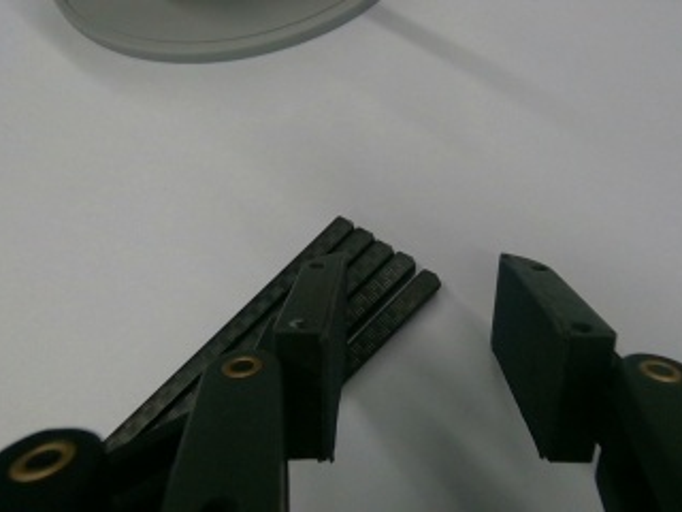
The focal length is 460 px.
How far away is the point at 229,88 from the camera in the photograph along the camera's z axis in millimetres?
163

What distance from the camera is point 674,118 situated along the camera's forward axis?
13.4cm

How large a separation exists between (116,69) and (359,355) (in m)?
0.141

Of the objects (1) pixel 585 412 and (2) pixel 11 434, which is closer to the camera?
(1) pixel 585 412

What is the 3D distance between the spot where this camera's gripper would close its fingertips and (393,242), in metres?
0.020

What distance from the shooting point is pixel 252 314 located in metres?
0.120

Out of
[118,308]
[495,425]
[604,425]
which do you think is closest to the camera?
[604,425]

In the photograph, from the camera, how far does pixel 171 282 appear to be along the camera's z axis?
5.21 inches

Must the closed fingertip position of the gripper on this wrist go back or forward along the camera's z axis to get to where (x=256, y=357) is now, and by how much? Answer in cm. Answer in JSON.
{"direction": "back", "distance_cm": 4.1}

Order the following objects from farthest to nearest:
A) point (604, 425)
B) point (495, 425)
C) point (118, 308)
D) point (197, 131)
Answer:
1. point (197, 131)
2. point (118, 308)
3. point (495, 425)
4. point (604, 425)

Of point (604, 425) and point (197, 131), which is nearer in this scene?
point (604, 425)

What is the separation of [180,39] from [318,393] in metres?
0.152

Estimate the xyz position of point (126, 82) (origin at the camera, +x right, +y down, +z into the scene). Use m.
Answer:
(-0.076, -0.062, 0.171)

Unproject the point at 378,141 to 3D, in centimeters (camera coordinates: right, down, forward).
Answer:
(1.2, -3.6, 14.5)

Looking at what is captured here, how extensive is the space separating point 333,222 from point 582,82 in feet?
0.312

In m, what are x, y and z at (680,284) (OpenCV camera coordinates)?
(0.087, 0.007, 0.111)

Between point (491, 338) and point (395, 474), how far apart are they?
3.9 cm

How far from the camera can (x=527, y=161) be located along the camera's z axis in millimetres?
134

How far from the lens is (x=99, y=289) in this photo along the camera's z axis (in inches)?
5.31

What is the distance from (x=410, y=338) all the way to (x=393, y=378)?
11mm

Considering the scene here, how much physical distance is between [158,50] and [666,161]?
0.565 ft

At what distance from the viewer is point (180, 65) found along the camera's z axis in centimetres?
17.2

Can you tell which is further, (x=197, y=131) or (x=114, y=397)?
(x=197, y=131)

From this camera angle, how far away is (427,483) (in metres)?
0.101

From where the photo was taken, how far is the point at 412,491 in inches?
3.96

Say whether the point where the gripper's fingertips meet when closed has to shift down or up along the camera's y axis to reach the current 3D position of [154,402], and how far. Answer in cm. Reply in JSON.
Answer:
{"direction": "down", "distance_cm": 2.7}

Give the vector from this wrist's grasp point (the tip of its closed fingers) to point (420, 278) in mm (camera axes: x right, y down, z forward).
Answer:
(3, -1, 6)
